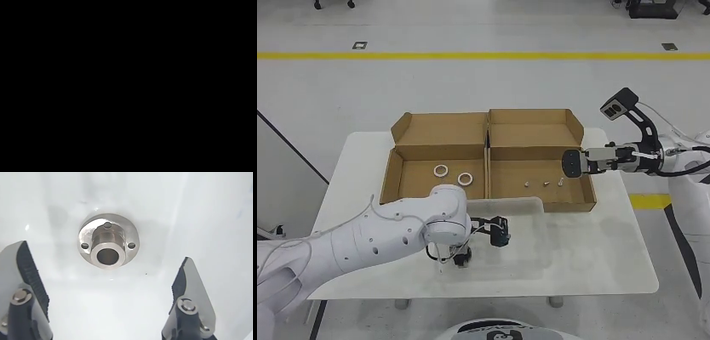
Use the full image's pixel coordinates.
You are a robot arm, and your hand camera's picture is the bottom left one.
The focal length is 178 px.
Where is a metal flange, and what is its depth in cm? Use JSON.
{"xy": [108, 240], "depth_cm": 14.0}
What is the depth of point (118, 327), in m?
0.265
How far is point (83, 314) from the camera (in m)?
0.243
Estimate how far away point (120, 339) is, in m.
0.291
